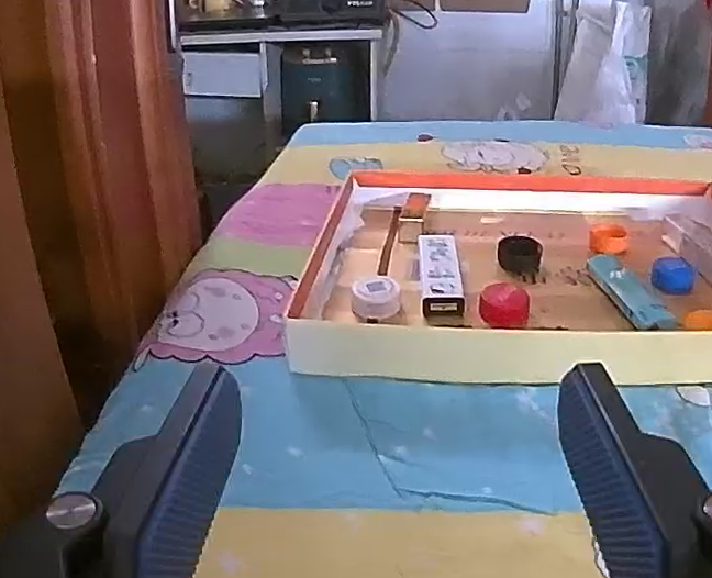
Say how far the spot at pixel <316, 163> is from the white-and-black rectangular box near <443, 278>. Report lengths in centimetres. -> 29.9
Camera-to-teal oblong packet near <632, 298> range? Report lengths in centimetres. -> 38.2
Please compute the straight-line distance between the black cap near <520, 254> and the spot at pixel <319, 400>. Report lengths in centimetres. -> 18.9
How long would a straight line from the red bottle cap near <503, 306> to the teal oblong packet near <632, 298> be? Report lengths in centimetres. -> 8.1
Length of the straight line joining the striped cartoon-sheep cloth near <476, 545> and the spot at pixel <452, 542>? Report lengths in centimetres. -> 0.9
Quick check: how far is the spot at pixel <415, 517> from the spot at pixel <455, 136>? Report lengths in centimetres. -> 54.6
I'd like to know which is nearer the camera: the black cap near <520, 254> or the red bottle cap near <503, 306>. -> red bottle cap
In three-dimensional space, how far apart are the spot at pixel <523, 336> and the spot at pixel <526, 363>? Report lengths in centimetres. -> 1.5
